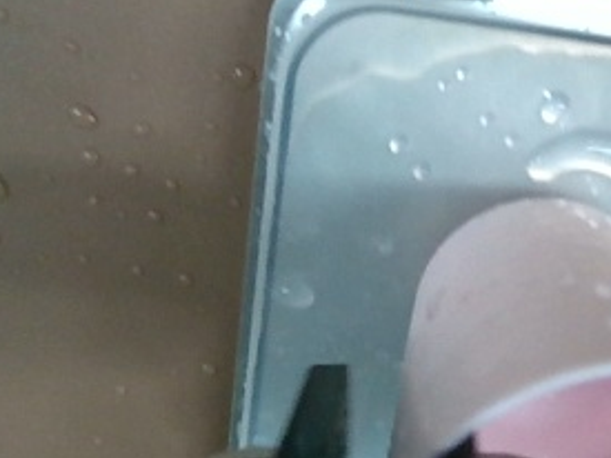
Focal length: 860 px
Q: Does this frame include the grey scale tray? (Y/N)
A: Y
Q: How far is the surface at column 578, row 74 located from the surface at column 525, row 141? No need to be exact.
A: approx. 19mm
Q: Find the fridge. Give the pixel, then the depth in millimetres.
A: I don't see a fridge.
